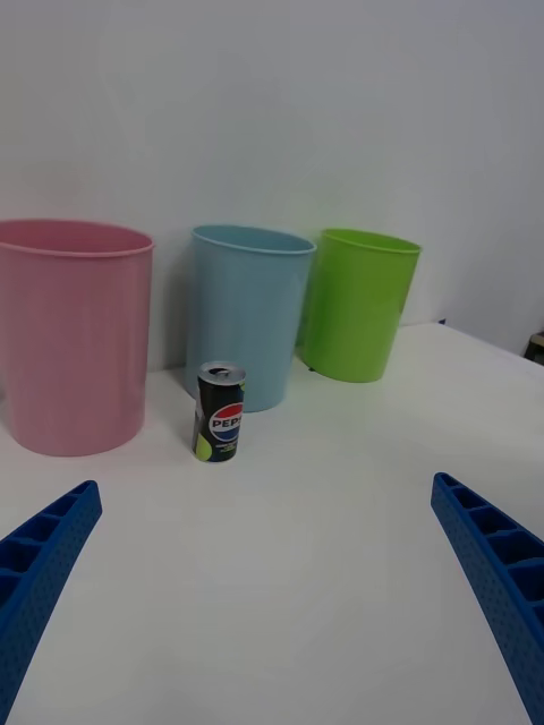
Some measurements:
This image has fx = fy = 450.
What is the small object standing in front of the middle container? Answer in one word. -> Can
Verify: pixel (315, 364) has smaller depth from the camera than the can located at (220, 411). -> No
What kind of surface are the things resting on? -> A plain white surface
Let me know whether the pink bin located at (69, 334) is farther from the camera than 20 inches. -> No
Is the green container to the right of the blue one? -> Yes, it is.
